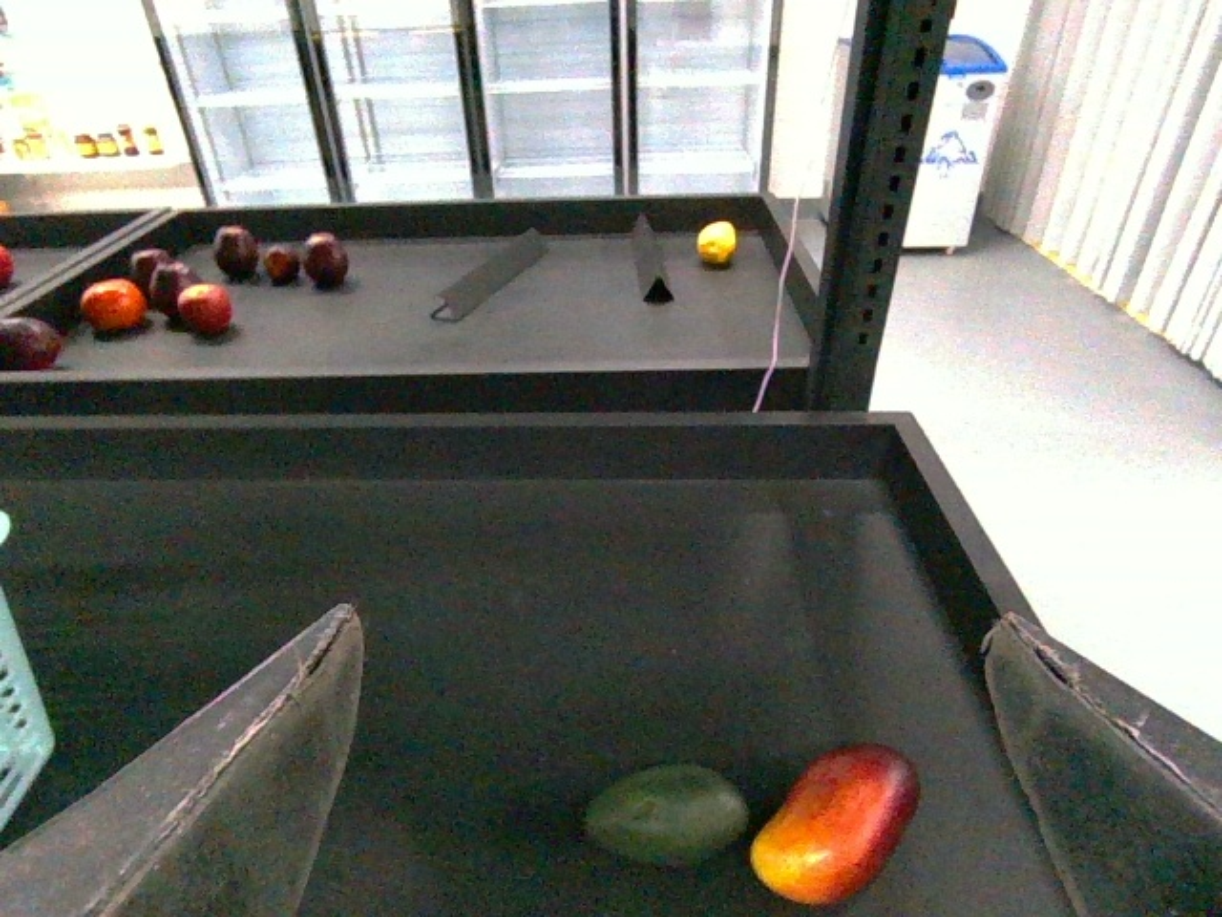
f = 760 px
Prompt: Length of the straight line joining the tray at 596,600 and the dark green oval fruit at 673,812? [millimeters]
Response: about 237mm

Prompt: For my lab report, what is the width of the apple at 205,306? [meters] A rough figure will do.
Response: about 0.07m

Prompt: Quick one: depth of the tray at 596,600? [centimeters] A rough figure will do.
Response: about 67cm

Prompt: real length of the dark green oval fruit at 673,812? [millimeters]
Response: about 98mm

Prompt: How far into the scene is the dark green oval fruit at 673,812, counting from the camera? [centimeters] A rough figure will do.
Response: about 45cm

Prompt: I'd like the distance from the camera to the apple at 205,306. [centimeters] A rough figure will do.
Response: about 112cm

